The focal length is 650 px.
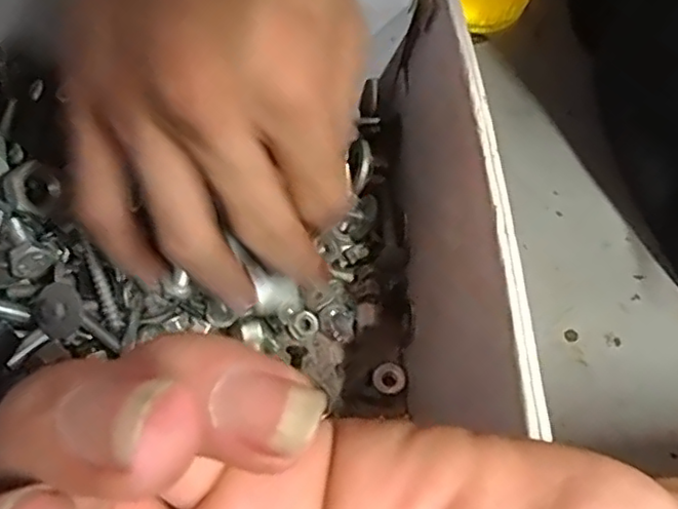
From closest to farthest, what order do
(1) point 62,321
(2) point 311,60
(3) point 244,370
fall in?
(3) point 244,370, (2) point 311,60, (1) point 62,321

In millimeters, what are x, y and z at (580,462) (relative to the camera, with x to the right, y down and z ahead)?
(42, 36, 116)

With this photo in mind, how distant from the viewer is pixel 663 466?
25.0 centimetres

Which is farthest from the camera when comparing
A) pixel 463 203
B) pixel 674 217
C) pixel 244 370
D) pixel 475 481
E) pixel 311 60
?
pixel 674 217

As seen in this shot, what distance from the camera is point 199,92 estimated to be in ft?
0.536

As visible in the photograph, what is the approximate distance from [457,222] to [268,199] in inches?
3.45

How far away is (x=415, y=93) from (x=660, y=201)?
0.120 metres

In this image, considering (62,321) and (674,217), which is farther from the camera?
(674,217)

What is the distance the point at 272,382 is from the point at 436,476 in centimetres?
4.6

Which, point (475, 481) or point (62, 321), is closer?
point (475, 481)

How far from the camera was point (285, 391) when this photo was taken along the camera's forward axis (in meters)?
0.076

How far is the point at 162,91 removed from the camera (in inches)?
6.38

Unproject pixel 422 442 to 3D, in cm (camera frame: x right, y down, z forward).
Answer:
(1.4, 3.3, 11.5)

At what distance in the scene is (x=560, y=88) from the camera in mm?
344

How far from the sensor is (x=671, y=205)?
11.39 inches

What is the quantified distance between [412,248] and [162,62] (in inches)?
5.26

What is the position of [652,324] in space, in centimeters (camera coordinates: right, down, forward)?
(13.1, 3.0, 28.1)

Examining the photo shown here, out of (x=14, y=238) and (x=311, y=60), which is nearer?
(x=311, y=60)

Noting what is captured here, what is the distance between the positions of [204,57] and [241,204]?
0.046 meters

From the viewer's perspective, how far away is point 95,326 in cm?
22.6

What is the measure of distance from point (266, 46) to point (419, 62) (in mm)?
111

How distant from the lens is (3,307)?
0.734 ft

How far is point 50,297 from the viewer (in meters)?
0.221
